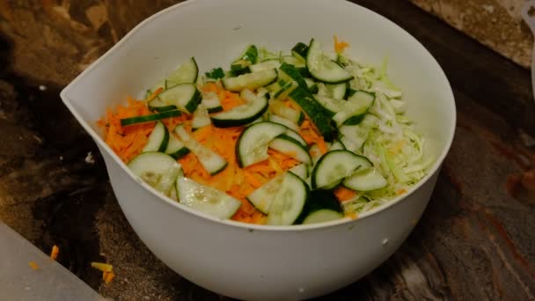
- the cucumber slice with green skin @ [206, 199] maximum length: 4.3 cm.
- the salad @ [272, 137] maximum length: 22.8 cm.
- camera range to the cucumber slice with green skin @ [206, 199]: 56.0 cm.
